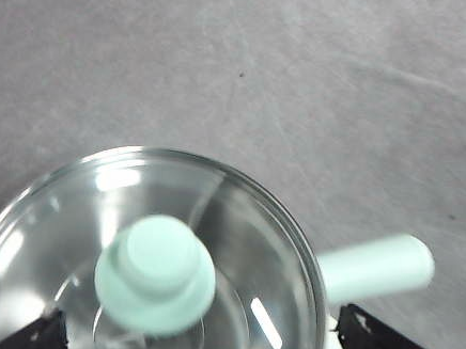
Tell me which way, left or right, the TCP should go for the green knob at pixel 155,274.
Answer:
left
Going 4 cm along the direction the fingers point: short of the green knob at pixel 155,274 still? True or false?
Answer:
true
